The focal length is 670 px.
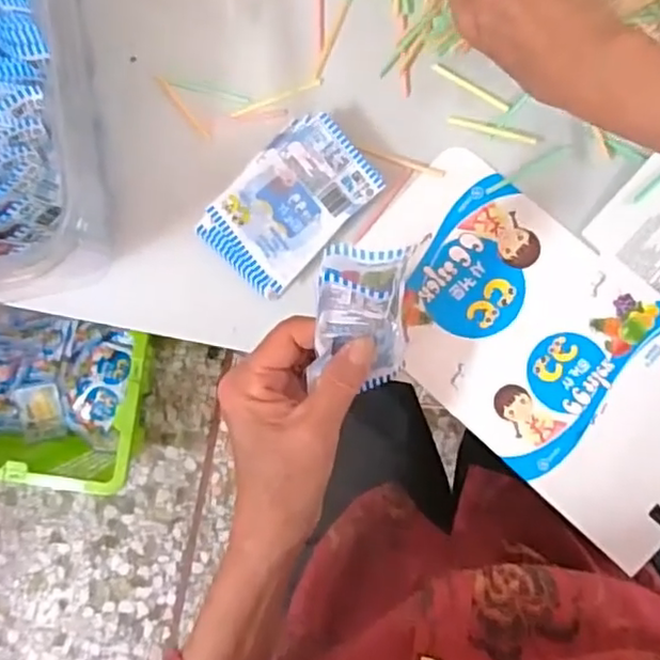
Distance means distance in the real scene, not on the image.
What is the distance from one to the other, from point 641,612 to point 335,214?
28.9cm

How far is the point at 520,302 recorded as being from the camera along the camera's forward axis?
43.6 centimetres

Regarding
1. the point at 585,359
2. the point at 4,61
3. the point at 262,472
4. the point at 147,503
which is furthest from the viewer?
the point at 147,503

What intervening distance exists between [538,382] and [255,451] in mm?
192

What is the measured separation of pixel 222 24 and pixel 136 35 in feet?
0.212

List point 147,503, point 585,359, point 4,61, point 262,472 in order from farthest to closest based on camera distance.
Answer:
point 147,503
point 585,359
point 4,61
point 262,472

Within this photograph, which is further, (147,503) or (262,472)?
(147,503)

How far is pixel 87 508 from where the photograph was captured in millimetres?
1091

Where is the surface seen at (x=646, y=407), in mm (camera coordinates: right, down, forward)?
(195, 47, 422)

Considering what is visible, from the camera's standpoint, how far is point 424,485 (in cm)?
60.9

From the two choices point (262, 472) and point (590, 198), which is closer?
point (262, 472)

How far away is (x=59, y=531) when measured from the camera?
1.098 m

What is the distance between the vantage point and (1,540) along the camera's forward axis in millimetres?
1094

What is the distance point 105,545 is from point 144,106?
82.7cm

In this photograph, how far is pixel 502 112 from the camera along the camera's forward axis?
445 mm

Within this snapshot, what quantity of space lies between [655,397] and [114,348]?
828 mm

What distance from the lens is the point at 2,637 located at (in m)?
1.084

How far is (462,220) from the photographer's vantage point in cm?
44.4

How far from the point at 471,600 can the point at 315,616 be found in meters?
0.166

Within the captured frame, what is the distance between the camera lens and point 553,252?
43.7 centimetres

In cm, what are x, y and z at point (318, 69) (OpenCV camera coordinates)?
(-0.8, -18.5, 46.5)

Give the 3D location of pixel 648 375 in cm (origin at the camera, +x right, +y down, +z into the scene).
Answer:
(19.7, 2.7, 42.4)

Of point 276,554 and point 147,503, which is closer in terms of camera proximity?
point 276,554
